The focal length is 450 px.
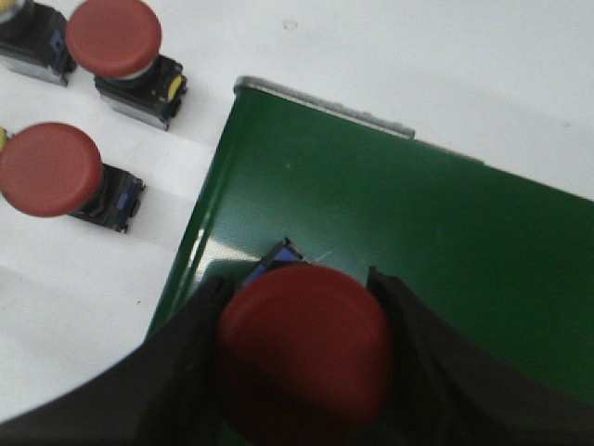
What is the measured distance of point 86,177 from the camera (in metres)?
0.174

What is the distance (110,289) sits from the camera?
0.775 feet

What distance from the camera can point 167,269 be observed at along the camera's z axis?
241mm

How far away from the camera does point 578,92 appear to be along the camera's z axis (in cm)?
28.6

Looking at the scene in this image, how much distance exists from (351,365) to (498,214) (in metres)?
0.128

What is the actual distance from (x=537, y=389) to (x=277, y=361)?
0.155ft

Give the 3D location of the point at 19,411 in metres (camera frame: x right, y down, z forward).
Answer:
(-0.135, 0.101, 0.222)

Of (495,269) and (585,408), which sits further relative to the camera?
(495,269)

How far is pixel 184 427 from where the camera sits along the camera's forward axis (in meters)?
0.079

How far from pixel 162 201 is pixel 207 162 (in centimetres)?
3.2

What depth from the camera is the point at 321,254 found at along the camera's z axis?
184 millimetres

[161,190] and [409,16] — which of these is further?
[409,16]

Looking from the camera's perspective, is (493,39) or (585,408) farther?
(493,39)

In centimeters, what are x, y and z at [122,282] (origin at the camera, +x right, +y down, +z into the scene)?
(-9.1, 4.2, 23.7)

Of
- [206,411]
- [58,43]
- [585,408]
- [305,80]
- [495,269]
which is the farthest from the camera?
[305,80]

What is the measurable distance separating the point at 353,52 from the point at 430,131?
0.066 meters

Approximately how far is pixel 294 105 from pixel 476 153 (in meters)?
0.133

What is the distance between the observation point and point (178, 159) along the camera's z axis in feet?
0.830

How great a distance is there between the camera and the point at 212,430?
10.1 cm

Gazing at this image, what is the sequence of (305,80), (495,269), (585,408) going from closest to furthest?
(585,408) → (495,269) → (305,80)

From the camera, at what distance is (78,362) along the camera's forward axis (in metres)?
0.228

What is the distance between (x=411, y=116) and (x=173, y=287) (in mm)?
172

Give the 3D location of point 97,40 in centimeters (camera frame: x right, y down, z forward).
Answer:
(-8.1, -6.5, 18.5)
